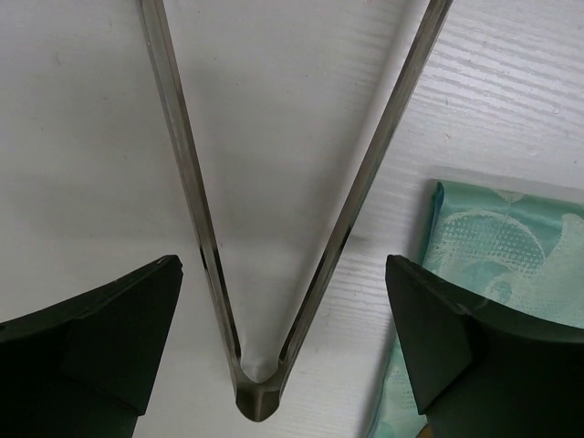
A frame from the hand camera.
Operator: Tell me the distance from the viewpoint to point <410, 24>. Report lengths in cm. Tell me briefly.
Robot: The range from the camera to point <410, 24> is 13.4 centimetres.
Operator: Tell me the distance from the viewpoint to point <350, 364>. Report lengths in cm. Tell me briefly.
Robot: The range from the camera to point <350, 364> is 18.5 centimetres.
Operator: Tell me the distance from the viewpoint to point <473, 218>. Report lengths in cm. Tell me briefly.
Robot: The range from the camera to point <473, 218> is 14.7 centimetres.
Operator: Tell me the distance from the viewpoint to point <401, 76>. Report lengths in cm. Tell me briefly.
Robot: The range from the camera to point <401, 76> is 14.0 centimetres.
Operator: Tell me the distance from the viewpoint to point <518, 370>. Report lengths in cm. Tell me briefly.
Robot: The range from the camera to point <518, 370> is 6.2 centimetres.
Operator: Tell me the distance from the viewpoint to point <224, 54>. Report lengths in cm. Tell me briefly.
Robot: The range from the camera to point <224, 54> is 13.9 centimetres.
